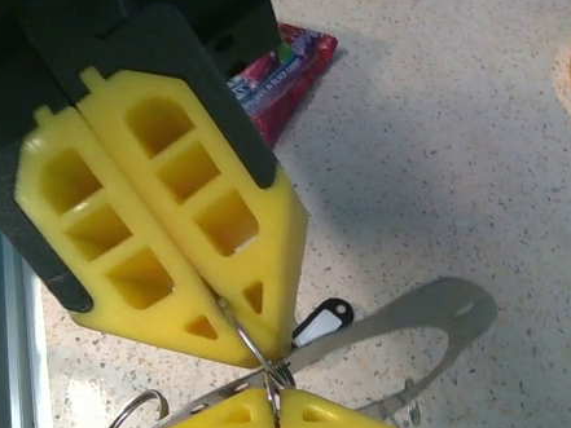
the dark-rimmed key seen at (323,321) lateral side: right
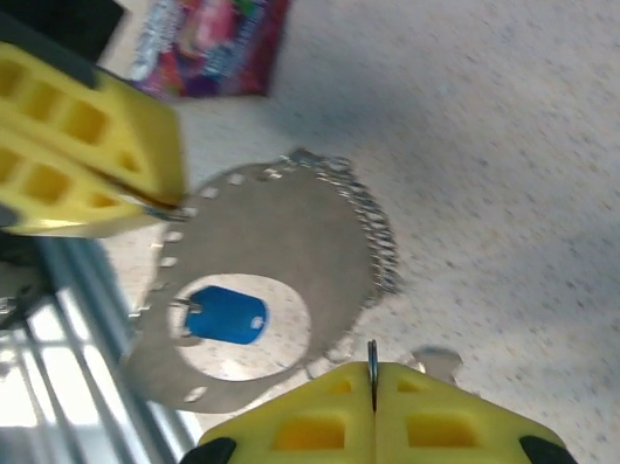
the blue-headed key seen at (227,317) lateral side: left
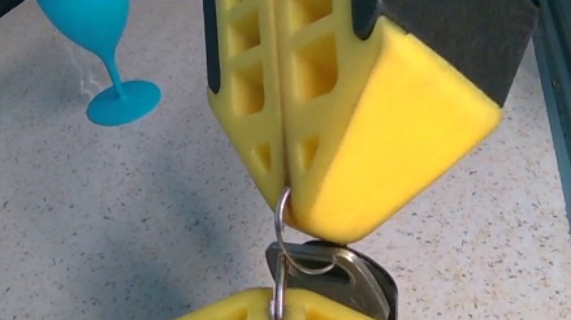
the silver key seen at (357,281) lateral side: right
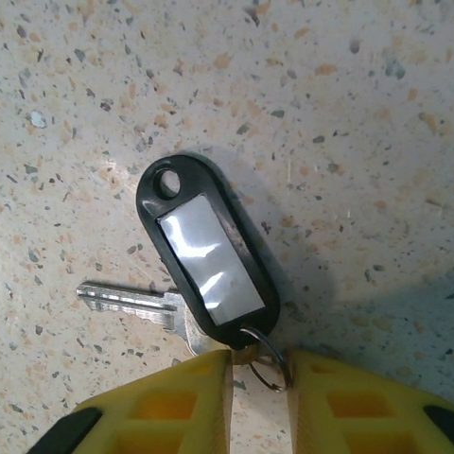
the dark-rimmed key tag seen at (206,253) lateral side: left
